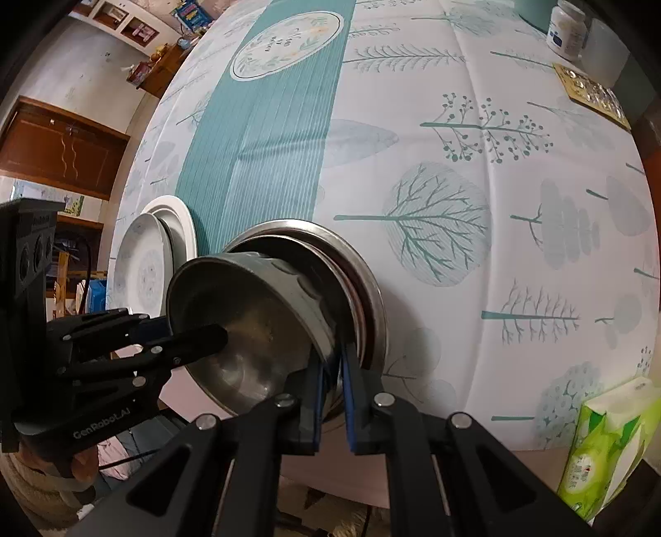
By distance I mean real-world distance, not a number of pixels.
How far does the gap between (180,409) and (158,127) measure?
20.46 inches

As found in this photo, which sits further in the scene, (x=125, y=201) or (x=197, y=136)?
(x=125, y=201)

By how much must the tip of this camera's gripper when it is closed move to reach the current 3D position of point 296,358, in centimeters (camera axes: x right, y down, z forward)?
(-2.2, 0.7, 1.5)

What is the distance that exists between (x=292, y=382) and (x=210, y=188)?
259mm

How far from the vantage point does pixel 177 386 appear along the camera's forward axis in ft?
0.877

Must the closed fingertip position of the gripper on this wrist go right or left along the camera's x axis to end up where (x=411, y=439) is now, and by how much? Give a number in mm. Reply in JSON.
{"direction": "right", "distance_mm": 21}

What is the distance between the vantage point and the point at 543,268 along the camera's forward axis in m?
0.141

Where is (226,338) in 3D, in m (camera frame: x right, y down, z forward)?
(-0.066, 0.034, 0.145)

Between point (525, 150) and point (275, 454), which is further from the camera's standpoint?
point (525, 150)

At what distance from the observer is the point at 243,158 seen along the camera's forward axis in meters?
0.244

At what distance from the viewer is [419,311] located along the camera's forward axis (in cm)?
17.5

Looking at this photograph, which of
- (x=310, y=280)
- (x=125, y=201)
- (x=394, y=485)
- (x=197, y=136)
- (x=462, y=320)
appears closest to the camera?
(x=394, y=485)

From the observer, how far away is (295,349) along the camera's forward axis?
5.69 inches

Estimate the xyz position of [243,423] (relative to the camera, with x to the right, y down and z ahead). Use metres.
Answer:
(-0.027, 0.042, 0.065)

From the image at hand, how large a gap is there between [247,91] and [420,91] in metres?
0.229

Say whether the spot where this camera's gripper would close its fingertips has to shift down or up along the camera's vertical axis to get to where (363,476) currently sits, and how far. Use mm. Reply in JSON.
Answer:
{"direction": "down", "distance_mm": 136}

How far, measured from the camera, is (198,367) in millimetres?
147

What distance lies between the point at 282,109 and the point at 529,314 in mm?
311

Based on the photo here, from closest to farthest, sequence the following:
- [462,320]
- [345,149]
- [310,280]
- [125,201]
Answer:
[310,280] < [462,320] < [345,149] < [125,201]

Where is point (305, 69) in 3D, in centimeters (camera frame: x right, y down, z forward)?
(-3.3, -26.7, 22.7)

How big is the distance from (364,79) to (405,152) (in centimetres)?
11.0

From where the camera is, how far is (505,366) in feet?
0.488

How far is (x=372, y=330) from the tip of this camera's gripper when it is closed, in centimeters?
2.4

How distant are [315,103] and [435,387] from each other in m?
0.290

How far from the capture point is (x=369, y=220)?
0.192 meters

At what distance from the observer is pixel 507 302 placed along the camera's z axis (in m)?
0.152
